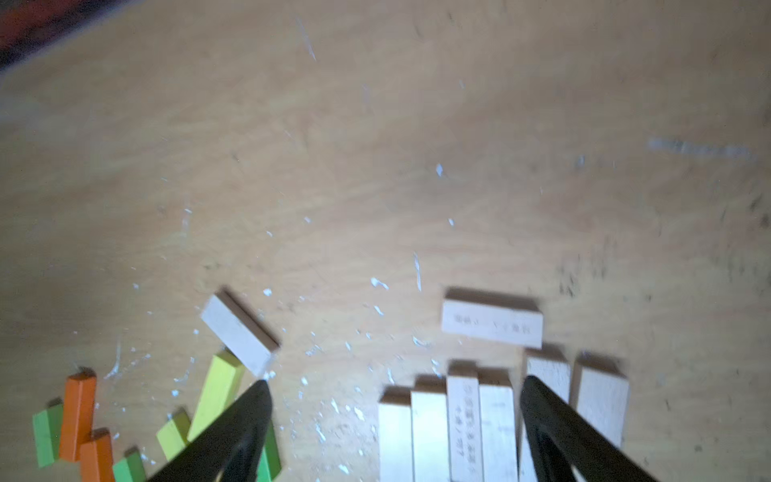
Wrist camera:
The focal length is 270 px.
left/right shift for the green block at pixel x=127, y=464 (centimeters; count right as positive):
-29
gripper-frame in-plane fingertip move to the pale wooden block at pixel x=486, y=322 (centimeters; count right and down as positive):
(+7, +6)
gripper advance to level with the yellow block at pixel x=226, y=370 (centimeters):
12
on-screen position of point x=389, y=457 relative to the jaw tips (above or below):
below
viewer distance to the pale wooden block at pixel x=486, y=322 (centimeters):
21
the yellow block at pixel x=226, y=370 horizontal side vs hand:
left
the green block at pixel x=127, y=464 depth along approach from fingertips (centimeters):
10
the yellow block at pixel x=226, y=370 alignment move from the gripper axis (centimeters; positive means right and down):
(-16, +14)
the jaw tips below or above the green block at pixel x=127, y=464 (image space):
above
